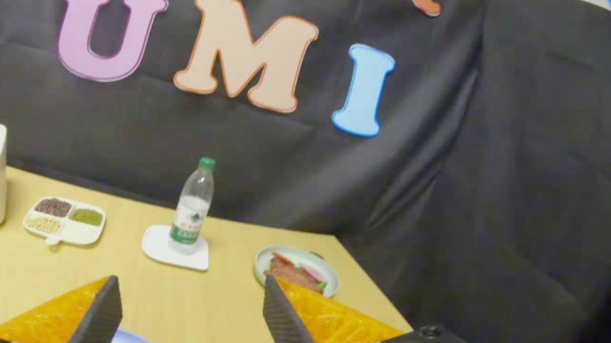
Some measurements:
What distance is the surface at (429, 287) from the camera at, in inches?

approx. 41.3 inches

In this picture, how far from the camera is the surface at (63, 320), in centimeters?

approx. 7.1 centimeters

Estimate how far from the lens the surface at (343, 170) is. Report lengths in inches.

approx. 39.3 inches

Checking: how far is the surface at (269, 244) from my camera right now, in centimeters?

approx. 78.9 centimeters

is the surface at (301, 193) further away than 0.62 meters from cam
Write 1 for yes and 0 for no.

1

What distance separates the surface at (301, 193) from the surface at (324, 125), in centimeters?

approx. 25.1 centimeters

